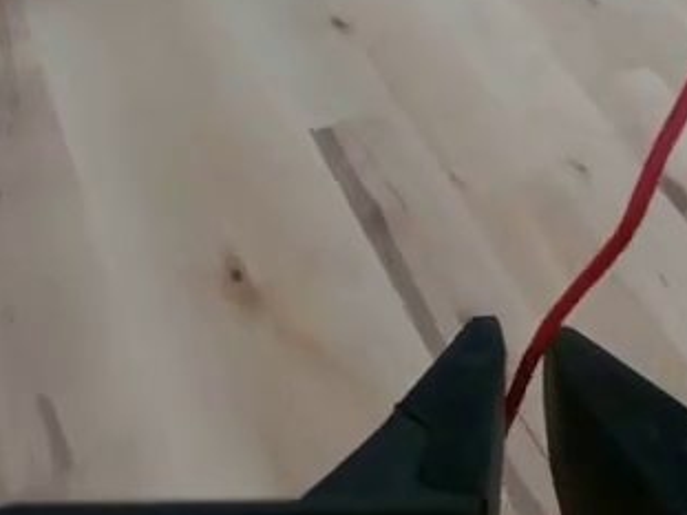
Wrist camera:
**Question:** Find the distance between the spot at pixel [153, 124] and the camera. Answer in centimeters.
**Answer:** 30.4 cm

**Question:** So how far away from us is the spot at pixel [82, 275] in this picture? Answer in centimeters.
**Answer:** 26.7 cm

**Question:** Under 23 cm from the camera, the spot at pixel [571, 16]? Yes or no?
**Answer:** No

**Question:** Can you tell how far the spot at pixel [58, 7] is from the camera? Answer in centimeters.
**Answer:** 33.6 cm

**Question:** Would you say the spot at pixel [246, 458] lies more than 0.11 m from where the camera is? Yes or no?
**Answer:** Yes

